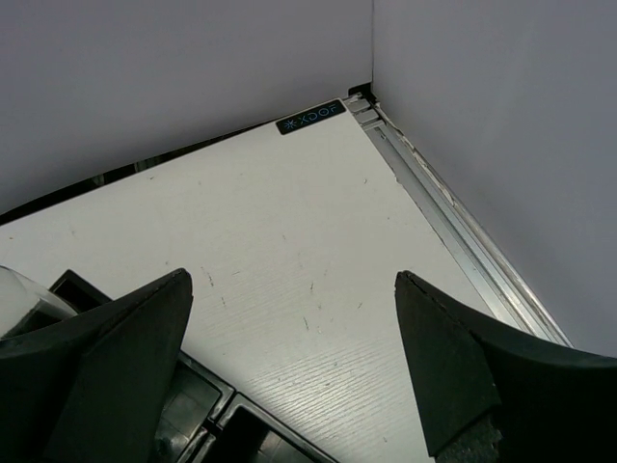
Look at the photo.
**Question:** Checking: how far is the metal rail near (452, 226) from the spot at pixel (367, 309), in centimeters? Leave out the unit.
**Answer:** 16.4

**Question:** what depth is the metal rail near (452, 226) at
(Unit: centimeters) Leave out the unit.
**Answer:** 48.4

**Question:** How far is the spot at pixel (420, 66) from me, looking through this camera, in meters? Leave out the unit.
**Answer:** 0.475

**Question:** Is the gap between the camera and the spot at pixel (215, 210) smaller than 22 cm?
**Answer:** No.

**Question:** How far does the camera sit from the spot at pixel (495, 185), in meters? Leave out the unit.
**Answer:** 0.435

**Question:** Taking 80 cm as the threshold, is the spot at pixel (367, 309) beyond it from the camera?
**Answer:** No.

